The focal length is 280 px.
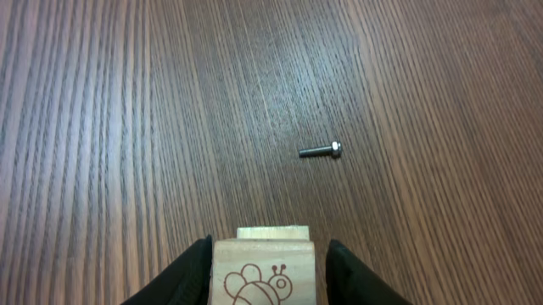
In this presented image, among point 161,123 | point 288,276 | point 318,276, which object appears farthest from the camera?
point 161,123

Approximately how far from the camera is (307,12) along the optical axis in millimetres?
175

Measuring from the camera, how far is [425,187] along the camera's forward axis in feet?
0.474

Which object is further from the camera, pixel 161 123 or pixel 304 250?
pixel 161 123

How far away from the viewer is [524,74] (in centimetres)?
15.9

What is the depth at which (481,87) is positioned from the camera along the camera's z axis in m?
0.158

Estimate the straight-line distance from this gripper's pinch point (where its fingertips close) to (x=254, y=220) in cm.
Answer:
4.9

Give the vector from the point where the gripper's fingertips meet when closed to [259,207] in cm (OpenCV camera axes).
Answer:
(-0.5, -0.6, 5.0)

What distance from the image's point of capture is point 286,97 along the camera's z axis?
0.160 metres

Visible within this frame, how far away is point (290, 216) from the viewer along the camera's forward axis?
5.63 inches

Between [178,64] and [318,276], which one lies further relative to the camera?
[178,64]

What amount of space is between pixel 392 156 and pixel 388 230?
3.9cm

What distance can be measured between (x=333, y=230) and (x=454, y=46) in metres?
0.134

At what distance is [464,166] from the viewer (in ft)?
0.481

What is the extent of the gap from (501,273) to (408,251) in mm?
45

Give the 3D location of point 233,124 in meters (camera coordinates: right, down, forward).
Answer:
(-0.020, -0.015, 0.157)

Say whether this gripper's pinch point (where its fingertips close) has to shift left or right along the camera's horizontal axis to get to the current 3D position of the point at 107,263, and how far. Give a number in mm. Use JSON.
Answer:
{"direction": "left", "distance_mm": 84}

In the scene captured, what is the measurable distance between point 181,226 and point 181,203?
0.47 inches

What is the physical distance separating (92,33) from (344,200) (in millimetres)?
189

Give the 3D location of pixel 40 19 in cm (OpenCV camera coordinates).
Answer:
(-15.3, -8.8, 18.3)

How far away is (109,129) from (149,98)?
0.029 m

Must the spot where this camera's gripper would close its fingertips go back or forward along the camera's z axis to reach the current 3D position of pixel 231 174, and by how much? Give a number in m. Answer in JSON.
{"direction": "forward", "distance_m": 0.055}

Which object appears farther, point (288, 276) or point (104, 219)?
point (104, 219)

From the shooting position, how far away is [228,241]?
0.084m

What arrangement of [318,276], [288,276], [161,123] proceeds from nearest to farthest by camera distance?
1. [288,276]
2. [318,276]
3. [161,123]

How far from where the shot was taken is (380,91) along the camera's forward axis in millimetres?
159

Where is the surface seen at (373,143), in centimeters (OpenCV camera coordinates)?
(5.8, -0.4, 15.2)
